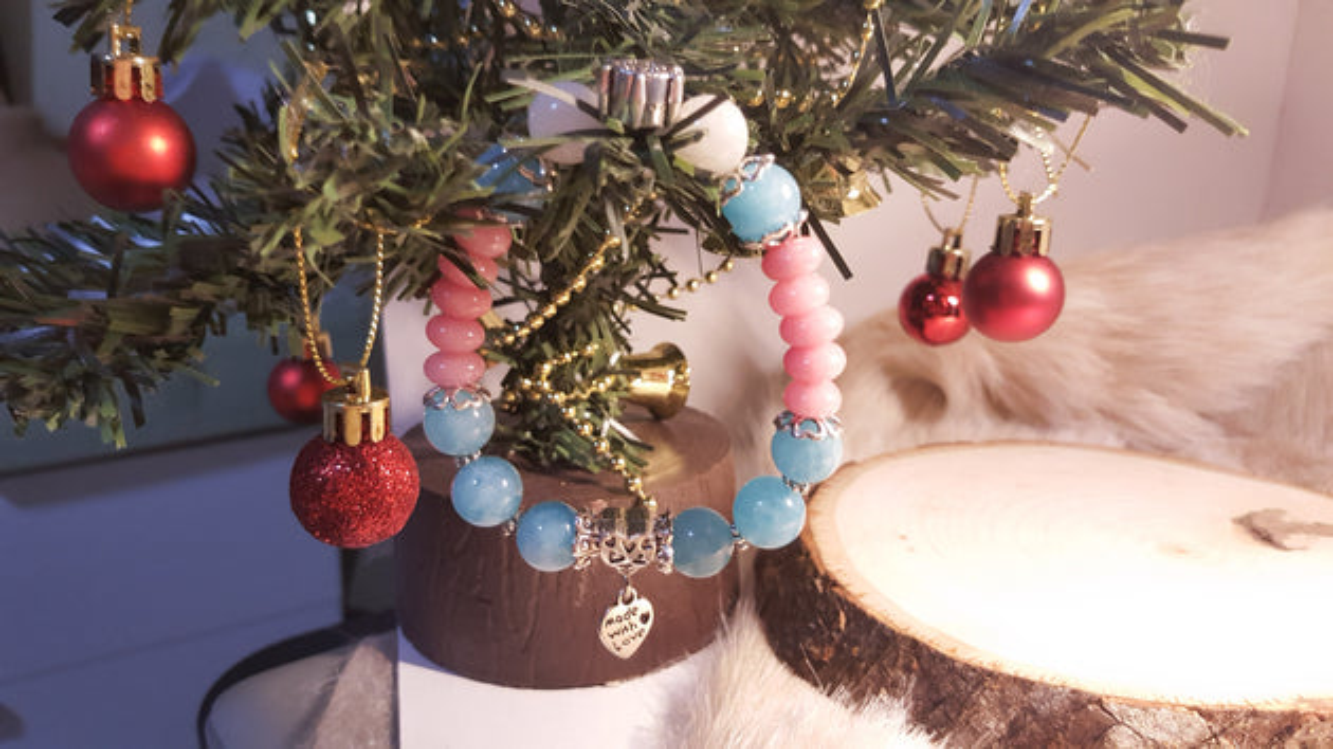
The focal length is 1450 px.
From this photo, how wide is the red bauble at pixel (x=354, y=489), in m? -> 0.018 metres
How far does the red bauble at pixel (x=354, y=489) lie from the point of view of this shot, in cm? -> 20.4 centimetres
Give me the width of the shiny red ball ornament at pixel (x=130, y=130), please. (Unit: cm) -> 1.8 centimetres
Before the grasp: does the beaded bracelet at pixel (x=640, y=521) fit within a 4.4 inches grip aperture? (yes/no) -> Yes
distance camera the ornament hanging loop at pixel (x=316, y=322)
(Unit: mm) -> 222 millimetres
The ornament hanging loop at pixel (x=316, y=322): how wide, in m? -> 0.012 metres
